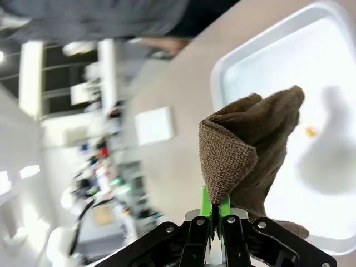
depth of the tray near <222, 78>

I'd say 407 mm.

Looking at this photo, what's the depth of the point at <178, 177>?

694 mm from the camera.

Estimate how far from the lens the point at <93, 188> is.

About 856 mm from the camera.

Calculate the distance from the tray near <222, 78> to the point at <51, 74>.

They're about 6382 mm apart.

Pick the nearer of the point at <218, 26> and the point at <122, 123>.

That's the point at <218, 26>.

how far away is the point at <51, 64> from the camera in this shot

It's about 5138 mm away.

Looking from the camera, how much further away is the point at <51, 74> than the point at <228, 155>?

5039 mm behind.

